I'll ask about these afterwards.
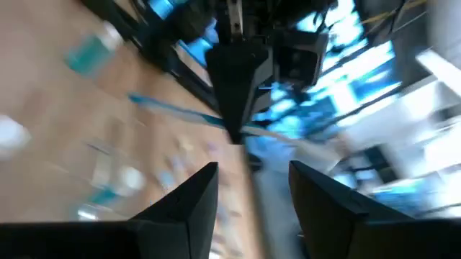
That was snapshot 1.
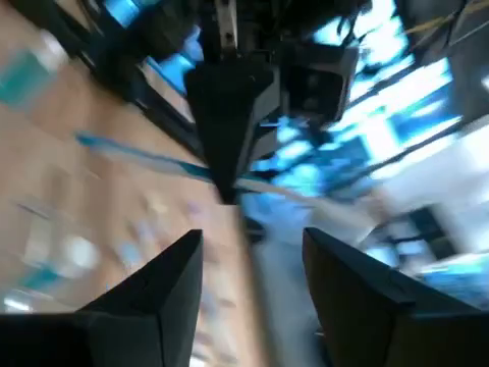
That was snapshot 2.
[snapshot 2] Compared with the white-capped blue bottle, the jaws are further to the right in the image.
